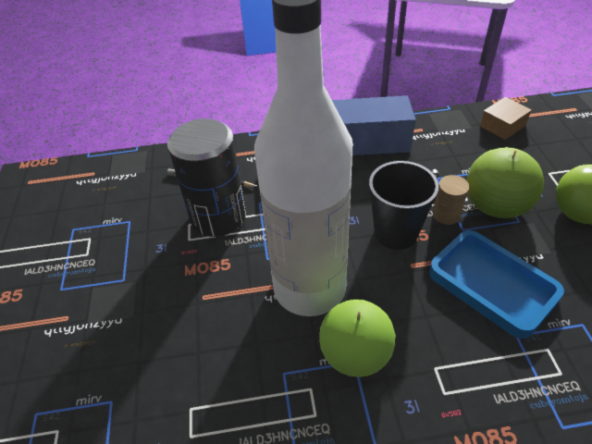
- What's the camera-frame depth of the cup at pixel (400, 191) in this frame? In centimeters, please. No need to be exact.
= 55
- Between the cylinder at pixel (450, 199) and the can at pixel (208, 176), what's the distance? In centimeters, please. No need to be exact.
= 26
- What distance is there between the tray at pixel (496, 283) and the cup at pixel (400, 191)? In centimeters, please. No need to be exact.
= 14
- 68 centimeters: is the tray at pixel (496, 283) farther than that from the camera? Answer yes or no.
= no
